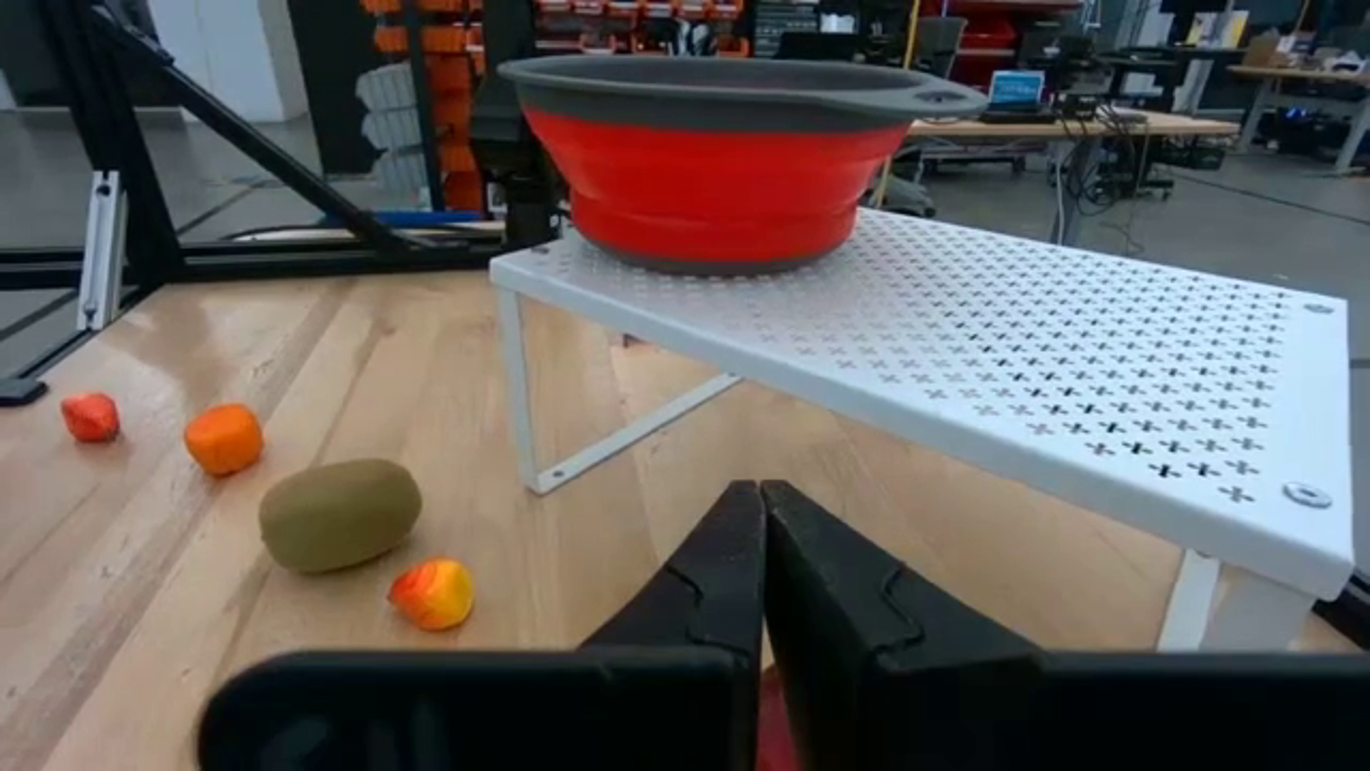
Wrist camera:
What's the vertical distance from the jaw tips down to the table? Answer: ~0.17 metres
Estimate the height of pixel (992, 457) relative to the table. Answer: ~0.13 metres
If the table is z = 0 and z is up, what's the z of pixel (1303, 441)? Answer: ~0.14 metres
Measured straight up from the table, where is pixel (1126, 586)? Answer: ~0.00 metres
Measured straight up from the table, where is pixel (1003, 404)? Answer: ~0.14 metres
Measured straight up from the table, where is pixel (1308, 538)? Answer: ~0.14 metres
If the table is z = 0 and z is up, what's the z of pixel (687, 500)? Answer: ~0.00 metres
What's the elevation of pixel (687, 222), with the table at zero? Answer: ~0.17 metres
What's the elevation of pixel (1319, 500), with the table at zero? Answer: ~0.14 metres
